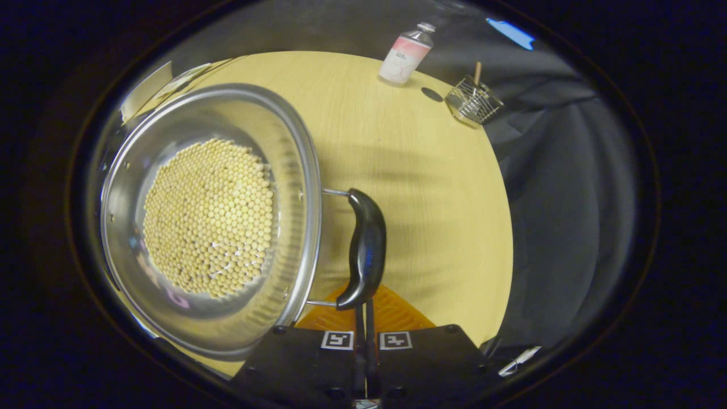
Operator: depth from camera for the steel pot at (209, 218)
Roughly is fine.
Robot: ~13 centimetres
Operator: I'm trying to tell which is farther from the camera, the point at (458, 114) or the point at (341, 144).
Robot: the point at (458, 114)
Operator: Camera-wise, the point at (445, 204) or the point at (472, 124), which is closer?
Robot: the point at (445, 204)
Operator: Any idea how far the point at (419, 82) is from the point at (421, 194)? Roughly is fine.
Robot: ~35 centimetres
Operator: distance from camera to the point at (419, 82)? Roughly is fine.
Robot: ~32 centimetres
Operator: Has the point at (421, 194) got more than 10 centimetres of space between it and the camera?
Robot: yes
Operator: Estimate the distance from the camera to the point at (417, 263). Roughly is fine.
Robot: ~18 centimetres
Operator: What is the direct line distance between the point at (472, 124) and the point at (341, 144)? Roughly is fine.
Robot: ~29 centimetres
